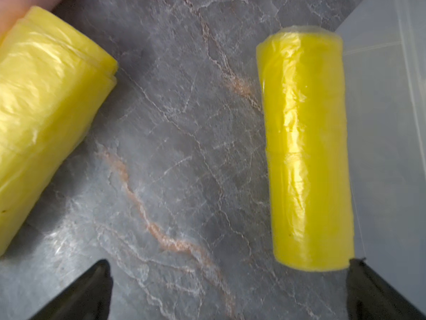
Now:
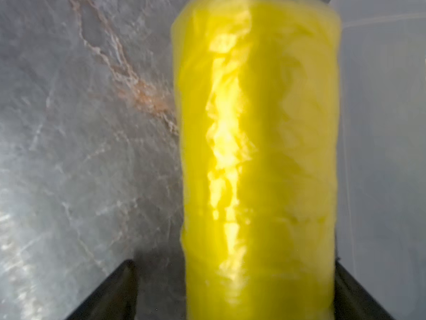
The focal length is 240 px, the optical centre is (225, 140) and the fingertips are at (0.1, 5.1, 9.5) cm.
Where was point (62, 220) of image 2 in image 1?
[196, 150]
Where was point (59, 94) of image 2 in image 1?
[197, 84]
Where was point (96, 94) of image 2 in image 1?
[214, 84]
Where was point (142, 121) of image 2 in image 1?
[237, 99]
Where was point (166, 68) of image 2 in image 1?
[249, 70]
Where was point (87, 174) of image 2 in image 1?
[209, 126]
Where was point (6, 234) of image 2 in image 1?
[170, 155]
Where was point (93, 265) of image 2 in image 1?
[211, 176]
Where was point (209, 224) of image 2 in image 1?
[284, 134]
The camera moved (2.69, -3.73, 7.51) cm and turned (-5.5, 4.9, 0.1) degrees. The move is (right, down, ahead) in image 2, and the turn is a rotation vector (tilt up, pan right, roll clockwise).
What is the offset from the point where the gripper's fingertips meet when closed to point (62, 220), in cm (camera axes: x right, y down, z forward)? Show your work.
In image 1: (196, 150)
Lens distortion: small
Corrected for the turn = (196, 150) rotated by (5.5, -4.9, -0.1) degrees = (175, 127)
Disparity in x = 175 - 62 = 113 px
Pixels from centre = 175 - 225 = -50 px
Depth = (focal length × move right - pixels from centre × move ahead) / disparity = (240 × 2.69 - (-50) × 7.51) / 113 = (645.6 - (-375.5)) / 113 = 1021.1 / 113 = 9.0 cm
Right of the camera ≈ -6.2 cm
Down from the camera ≈ 2.8 cm
From the fingertips = (right, down, depth) - fingertips = (-6.2, 2.8, 9.0) - (0.1, 5.1, 9.5) = (-6.3, -2.3, -0.5) cm
Between the fingers? no
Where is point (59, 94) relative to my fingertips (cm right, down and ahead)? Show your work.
In image 1: (197, 84)
Lens distortion: small
Corrected for the turn = (197, 84) rotated by (5.5, -4.9, -0.1) degrees = (175, 58)
Disparity in x = 175 - 59 = 116 px
Pixels from centre = 175 - 225 = -50 px
Depth = (focal length × move right - pixels from centre × move ahead) / disparity = (240 × 2.69 - (-50) × 7.51) / 116 = (645.6 - (-375.5)) / 116 = 1021.1 / 116 = 8.8 cm
Right of the camera ≈ -6.1 cm
Down from the camera ≈ -1.5 cm
From the fingertips = (right, down, depth) - fingertips = (-6.1, -1.5, 8.8) - (0.1, 5.1, 9.5) = (-6.2, -6.6, -0.7) cm
Between the fingers? no
